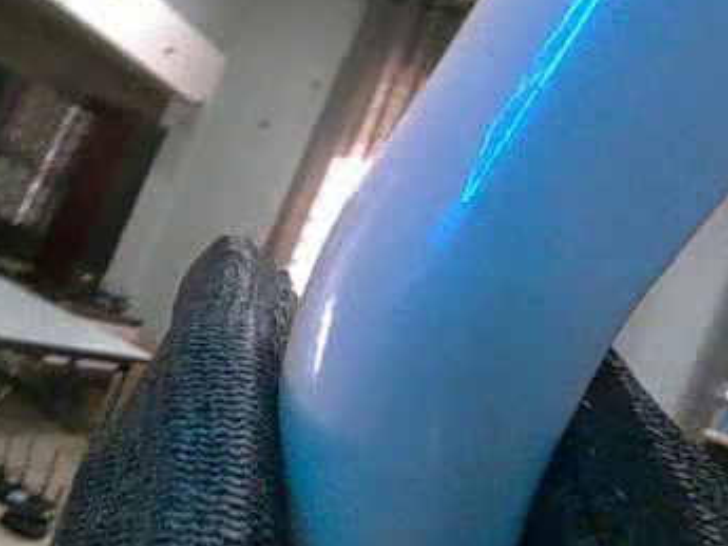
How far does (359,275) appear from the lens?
0.069 meters

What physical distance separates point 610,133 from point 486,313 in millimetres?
17

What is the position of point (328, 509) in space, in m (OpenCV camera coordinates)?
(-0.003, 0.018, 0.067)

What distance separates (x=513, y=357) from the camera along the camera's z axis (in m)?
0.065

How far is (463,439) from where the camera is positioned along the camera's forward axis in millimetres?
65

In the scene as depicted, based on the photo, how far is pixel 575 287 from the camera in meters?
0.067

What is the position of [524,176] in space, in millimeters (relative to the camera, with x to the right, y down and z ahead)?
(12, -7, 66)

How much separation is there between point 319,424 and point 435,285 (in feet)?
0.046

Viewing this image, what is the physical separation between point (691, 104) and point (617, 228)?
0.011m

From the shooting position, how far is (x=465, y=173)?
67 millimetres

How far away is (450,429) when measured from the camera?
2.56 inches

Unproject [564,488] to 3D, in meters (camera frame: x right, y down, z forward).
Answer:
(0.015, 0.016, 0.067)

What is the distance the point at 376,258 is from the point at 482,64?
0.019 meters

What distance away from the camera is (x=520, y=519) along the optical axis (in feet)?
0.222

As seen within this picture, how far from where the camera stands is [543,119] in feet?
0.217

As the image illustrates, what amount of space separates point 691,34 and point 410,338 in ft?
0.103

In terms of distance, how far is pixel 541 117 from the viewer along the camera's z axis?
0.217ft
